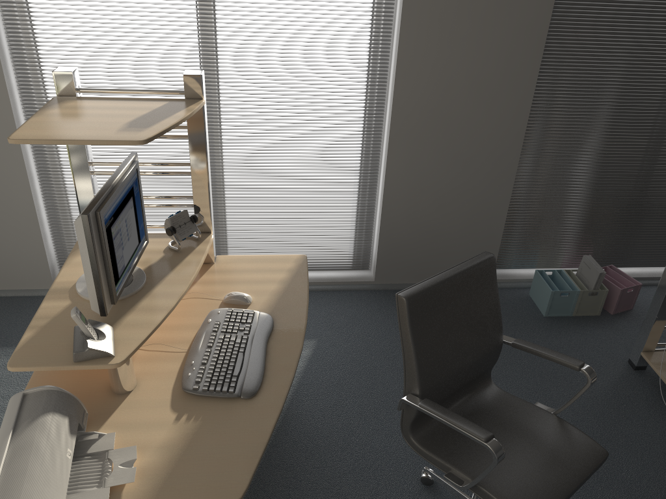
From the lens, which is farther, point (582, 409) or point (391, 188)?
point (391, 188)

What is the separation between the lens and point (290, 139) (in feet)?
10.8

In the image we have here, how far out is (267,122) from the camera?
3.23 meters

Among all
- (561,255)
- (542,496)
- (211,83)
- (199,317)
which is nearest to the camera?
(542,496)

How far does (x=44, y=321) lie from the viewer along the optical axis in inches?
75.7

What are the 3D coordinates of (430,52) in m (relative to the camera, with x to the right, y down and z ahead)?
(0.52, -1.04, 3.06)

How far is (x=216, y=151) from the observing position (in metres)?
3.29

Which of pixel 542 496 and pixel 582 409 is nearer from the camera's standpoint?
pixel 542 496

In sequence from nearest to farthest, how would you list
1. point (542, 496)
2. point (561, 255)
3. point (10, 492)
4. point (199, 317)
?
1. point (10, 492)
2. point (542, 496)
3. point (199, 317)
4. point (561, 255)

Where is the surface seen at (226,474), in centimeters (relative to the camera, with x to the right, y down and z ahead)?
(-30, 64, 163)

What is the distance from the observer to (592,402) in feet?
9.75

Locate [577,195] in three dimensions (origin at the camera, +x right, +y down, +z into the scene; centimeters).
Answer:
(155, -35, 367)

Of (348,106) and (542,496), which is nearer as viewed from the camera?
(542,496)

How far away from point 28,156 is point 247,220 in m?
1.25

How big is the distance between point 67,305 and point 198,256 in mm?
523

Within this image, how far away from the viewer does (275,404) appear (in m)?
1.87

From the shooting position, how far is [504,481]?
6.14 feet

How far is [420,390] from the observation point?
1.96 meters

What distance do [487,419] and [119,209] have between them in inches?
59.9

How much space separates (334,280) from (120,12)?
196 centimetres

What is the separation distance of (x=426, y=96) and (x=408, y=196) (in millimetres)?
607

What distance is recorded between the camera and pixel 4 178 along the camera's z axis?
10.4 feet

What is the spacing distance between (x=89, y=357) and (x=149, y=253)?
0.65 meters
